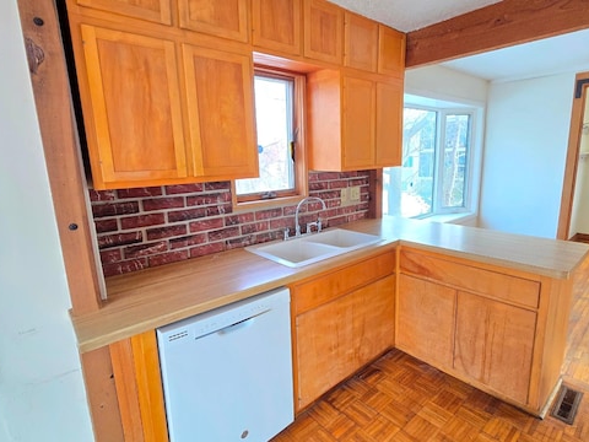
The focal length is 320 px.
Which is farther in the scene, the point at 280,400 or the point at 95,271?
the point at 280,400

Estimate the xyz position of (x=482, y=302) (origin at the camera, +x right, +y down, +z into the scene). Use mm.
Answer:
(1041, 450, 1707)

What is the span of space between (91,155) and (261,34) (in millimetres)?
961

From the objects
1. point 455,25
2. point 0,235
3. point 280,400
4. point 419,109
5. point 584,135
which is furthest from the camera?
point 584,135

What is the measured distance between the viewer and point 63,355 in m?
1.36

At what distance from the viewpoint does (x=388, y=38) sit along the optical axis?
2.17 meters

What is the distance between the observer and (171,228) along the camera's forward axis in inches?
67.8

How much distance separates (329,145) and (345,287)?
0.93 meters

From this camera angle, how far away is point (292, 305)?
1571 mm

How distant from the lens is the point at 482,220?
14.1 ft

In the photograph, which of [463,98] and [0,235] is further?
[463,98]

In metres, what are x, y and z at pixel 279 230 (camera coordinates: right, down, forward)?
(-0.09, 0.06, 2.18)

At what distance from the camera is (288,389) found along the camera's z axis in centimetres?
162

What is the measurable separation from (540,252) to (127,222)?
2.10m

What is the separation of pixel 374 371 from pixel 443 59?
7.03 ft

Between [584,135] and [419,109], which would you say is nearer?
[419,109]

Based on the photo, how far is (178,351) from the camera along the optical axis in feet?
4.00

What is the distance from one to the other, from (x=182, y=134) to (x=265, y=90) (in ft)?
2.77

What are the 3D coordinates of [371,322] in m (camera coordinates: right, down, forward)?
(0.49, 0.64, 2.00)

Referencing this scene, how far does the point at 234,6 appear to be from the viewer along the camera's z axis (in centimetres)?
149

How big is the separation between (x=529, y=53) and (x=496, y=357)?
2.78 meters

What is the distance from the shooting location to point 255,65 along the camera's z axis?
197 cm

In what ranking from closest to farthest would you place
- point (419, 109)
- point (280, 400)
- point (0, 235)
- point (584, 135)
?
point (0, 235)
point (280, 400)
point (419, 109)
point (584, 135)
